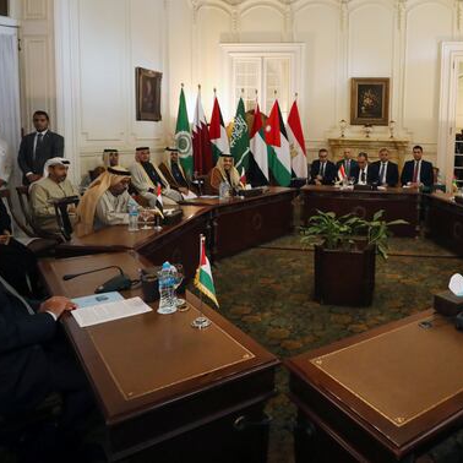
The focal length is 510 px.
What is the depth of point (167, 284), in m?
2.311
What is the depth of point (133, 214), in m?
4.023
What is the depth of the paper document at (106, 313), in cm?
220.1
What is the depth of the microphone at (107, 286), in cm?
249.0
